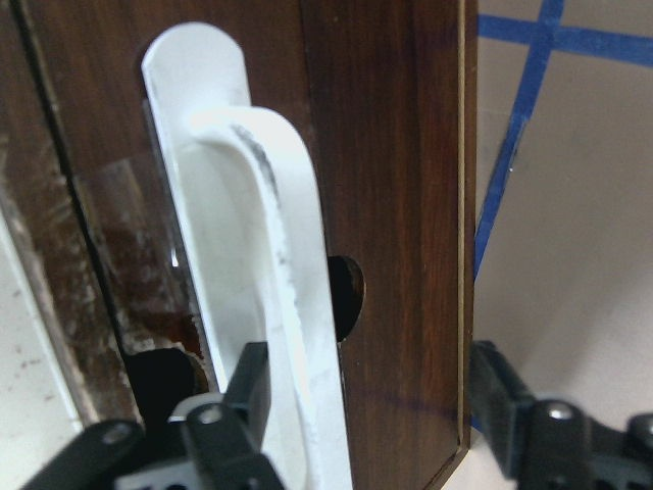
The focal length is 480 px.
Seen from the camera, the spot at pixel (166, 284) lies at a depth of 13.3 cm.
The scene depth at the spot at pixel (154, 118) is 12.1 cm.
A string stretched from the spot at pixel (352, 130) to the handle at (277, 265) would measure 7.9 cm.
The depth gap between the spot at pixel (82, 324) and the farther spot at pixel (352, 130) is 6.2 cm.
